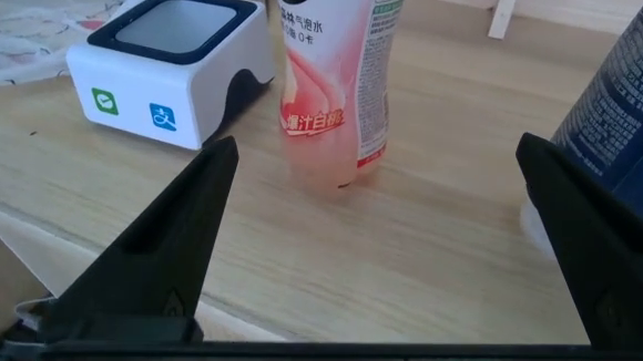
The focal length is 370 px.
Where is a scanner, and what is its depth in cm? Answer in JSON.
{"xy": [166, 68], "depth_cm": 21.8}
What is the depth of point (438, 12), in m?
0.49
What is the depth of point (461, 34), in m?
0.45
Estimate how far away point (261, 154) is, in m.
0.26
